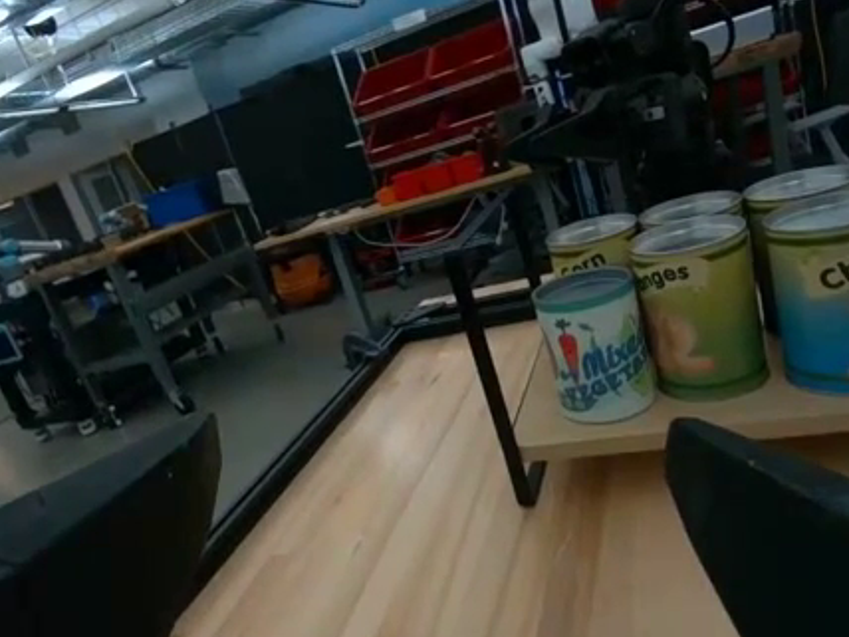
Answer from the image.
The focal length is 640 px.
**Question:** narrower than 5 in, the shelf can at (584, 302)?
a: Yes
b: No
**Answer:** a

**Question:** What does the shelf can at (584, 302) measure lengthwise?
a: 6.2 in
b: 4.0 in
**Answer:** b

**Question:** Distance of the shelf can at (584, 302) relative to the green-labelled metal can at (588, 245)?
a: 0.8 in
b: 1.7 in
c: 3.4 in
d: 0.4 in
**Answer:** c

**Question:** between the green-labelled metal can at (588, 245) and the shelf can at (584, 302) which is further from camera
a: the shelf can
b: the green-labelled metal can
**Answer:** b

